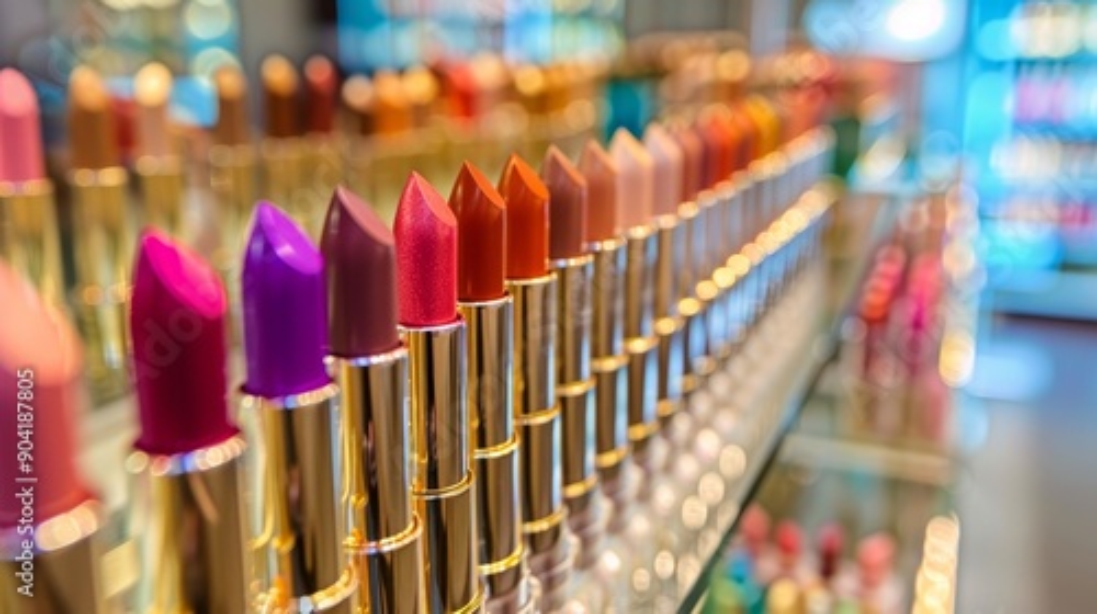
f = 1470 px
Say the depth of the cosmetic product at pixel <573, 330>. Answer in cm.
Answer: Around 30.0 centimeters.
